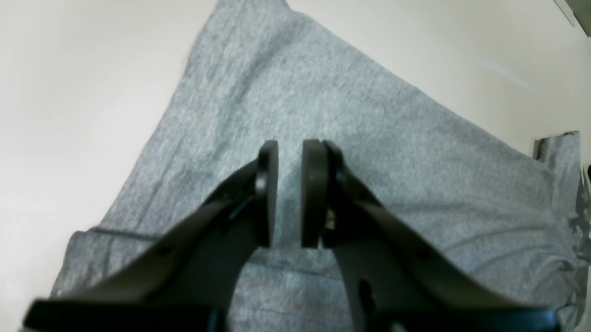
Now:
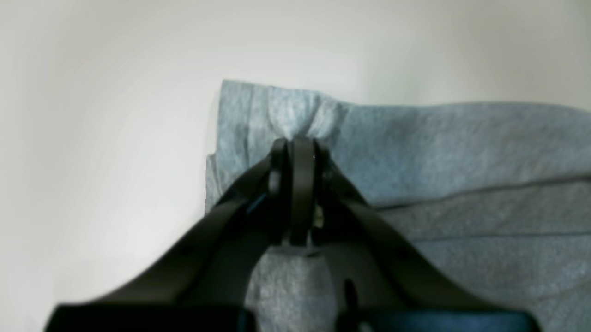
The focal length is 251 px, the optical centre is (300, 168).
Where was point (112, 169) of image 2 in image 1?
[62, 96]
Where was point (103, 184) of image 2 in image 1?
[47, 106]
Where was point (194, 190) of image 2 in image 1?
[139, 144]
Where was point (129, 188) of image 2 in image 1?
[73, 120]
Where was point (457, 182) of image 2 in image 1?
hidden
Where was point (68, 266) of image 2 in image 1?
out of view
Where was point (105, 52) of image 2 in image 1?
out of view
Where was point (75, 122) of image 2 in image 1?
[43, 38]
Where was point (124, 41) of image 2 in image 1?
out of view
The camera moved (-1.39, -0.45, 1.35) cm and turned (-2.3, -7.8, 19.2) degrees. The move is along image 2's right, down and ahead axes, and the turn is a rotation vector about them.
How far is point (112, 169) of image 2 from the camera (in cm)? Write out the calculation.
In image 1: (62, 96)
Lens distortion: small
With the camera's turn undone = (62, 96) rotated by (2.3, 7.8, -19.2) degrees = (108, 163)
Shift in y = 163 − 169 = -6 px, too small to triangulate
Estimated depth ≈ 15.9 cm
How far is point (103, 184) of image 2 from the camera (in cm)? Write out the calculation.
In image 1: (47, 106)
Lens distortion: small
With the camera's turn undone = (47, 106) rotated by (2.3, 7.8, -19.2) degrees = (100, 175)
Shift in y = 175 − 184 = -9 px, too small to triangulate
Estimated depth ≈ 15.8 cm
